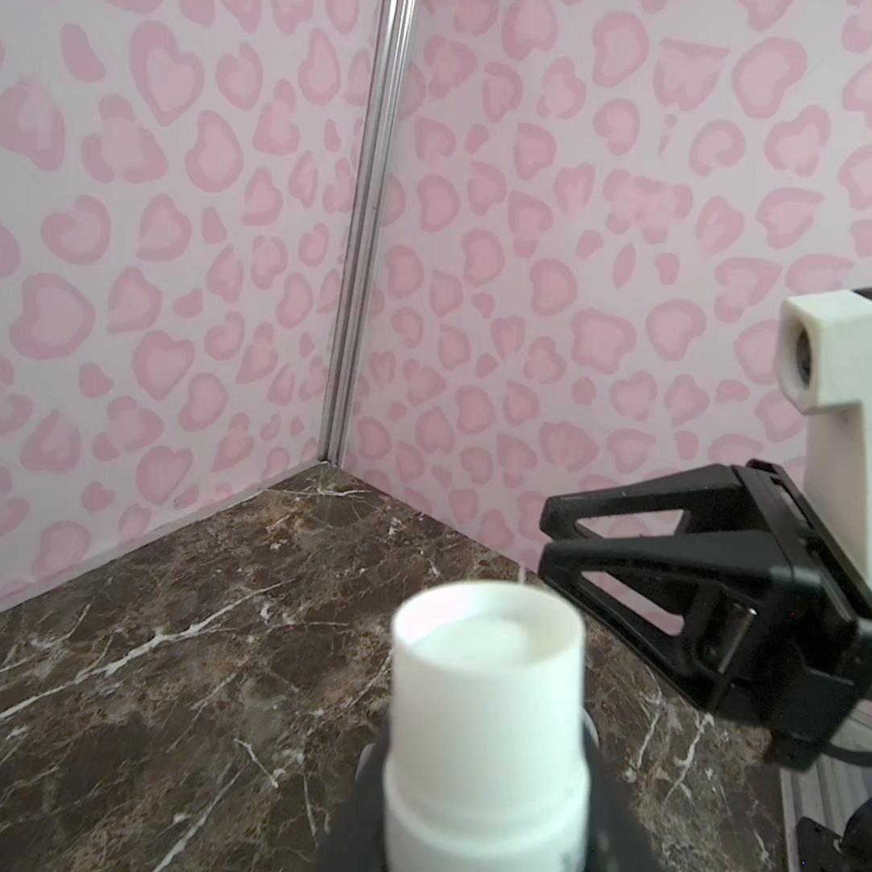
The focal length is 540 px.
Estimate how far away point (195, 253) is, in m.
0.587
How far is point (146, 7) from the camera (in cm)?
46.9
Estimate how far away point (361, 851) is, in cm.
6.6
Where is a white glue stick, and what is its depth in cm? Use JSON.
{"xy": [488, 781], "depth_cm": 5.7}
